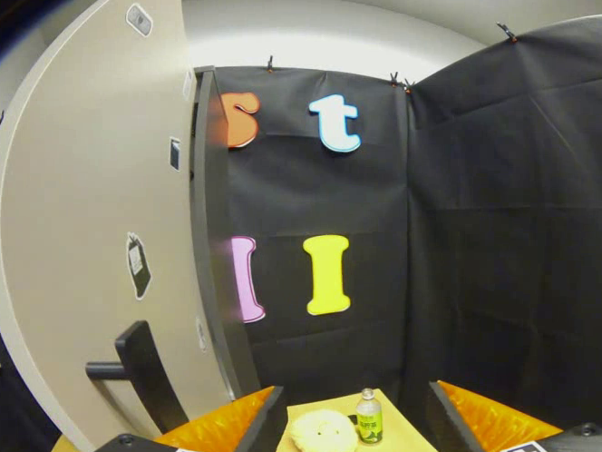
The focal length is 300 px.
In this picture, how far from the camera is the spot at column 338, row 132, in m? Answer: 1.183 m
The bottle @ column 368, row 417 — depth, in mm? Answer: 593 mm
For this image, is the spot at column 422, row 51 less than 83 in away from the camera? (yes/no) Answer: Yes
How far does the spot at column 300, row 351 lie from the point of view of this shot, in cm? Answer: 112.9 cm
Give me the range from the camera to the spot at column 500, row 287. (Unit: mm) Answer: 781 mm
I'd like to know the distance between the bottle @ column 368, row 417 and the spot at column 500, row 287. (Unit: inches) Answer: 24.4 in
